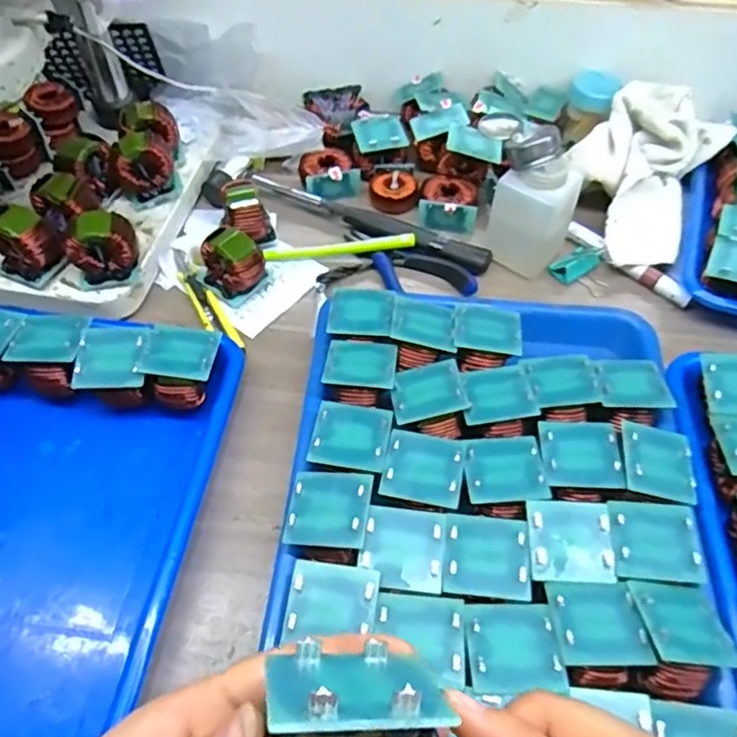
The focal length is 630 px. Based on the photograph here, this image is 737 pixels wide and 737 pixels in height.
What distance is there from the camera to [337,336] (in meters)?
0.45

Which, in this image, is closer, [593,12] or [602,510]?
[602,510]

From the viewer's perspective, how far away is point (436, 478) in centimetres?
37.3

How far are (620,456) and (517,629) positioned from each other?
0.12 m

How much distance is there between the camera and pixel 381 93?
648mm

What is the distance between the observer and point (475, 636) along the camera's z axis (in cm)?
32.1

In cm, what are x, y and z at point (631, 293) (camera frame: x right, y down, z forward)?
(22.5, -6.4, 53.9)

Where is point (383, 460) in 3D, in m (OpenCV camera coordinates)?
(0.009, 0.056, 0.383)

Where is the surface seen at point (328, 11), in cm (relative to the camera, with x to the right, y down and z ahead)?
(-3.8, -34.1, 60.2)

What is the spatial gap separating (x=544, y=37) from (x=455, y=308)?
0.31 metres

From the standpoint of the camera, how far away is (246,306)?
518 millimetres

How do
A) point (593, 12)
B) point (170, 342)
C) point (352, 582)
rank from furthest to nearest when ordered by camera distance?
point (593, 12)
point (170, 342)
point (352, 582)

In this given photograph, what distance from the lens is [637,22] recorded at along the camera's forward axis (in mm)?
568

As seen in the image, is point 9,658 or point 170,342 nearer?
point 9,658

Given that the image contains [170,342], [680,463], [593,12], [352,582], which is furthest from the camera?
[593,12]

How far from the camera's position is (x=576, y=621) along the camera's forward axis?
0.33 meters

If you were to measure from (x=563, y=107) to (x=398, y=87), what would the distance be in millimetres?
165

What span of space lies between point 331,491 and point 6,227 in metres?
0.32

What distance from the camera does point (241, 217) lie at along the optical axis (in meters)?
0.53

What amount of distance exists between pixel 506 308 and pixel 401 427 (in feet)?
0.44

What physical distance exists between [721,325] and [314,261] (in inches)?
13.54

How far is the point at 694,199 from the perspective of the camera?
0.56 meters
